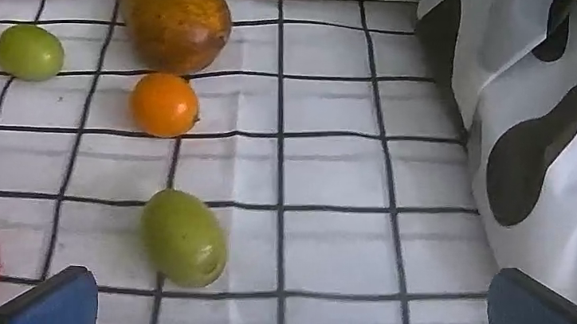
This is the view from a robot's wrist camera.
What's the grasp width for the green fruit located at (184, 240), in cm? Approximately 2.9cm.
